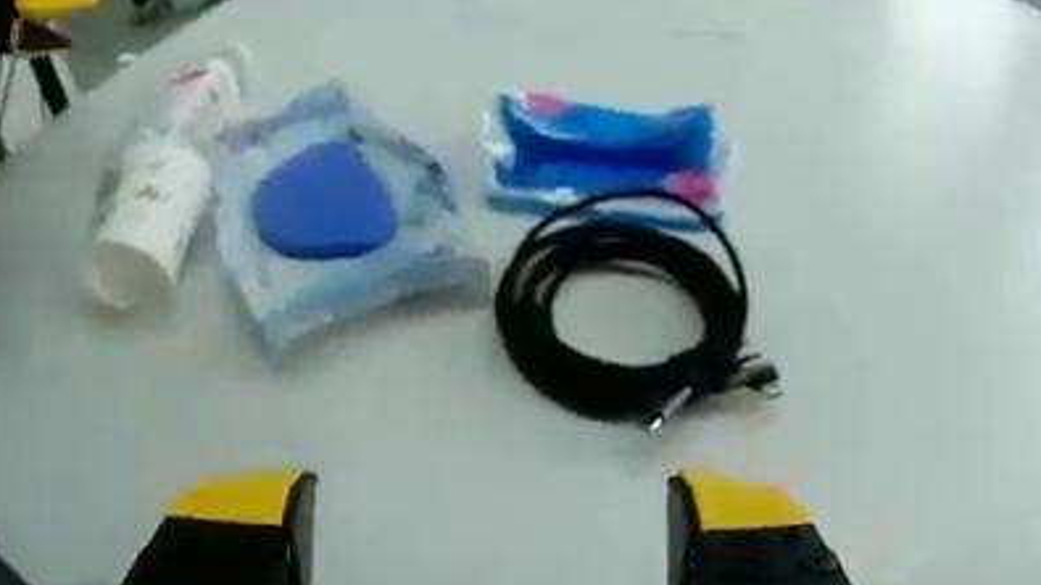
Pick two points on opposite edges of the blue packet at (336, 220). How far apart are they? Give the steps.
Actual size ≈ 13.0 cm
Opposite edges: (227, 270), (444, 172)
Size in the image = sqrt((444 - 227)^2 + (270 - 172)^2) = 238 px
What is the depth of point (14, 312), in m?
0.264
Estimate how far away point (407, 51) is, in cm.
49.1
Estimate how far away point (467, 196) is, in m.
0.311
